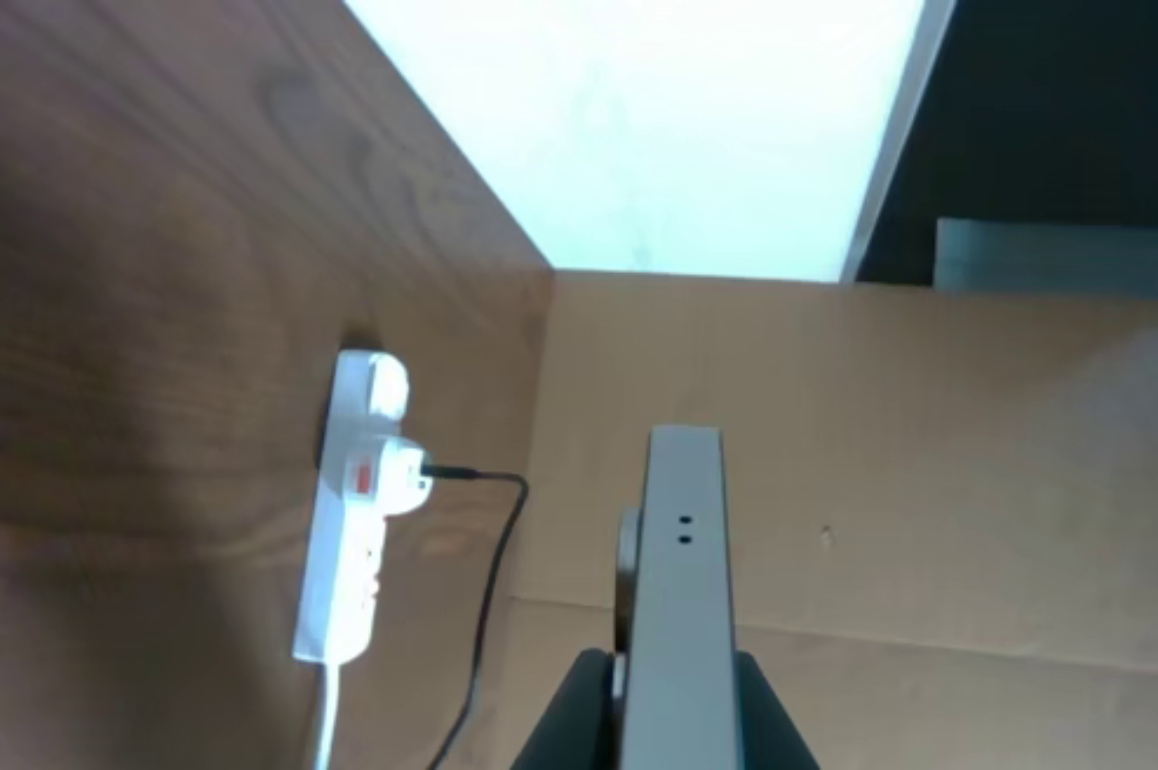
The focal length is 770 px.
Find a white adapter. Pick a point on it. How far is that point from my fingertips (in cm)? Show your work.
Where the fingertips would meet: at (667, 693), depth ≈ 9.5 cm
White adapter: at (374, 484), depth ≈ 49.4 cm
Forward = object depth − fingertip depth = 49.4 − 9.5 = 39.9 cm
Right of the fingertips ≈ -19.4 cm
Down from the fingertips ≈ 0.6 cm
Straight-line distance = √(forward² + right² + down²) = √(39.9² + (-19.4)² + 0.6²) = 44.4 cm
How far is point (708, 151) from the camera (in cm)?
63.9
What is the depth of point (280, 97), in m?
0.442
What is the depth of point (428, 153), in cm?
63.7
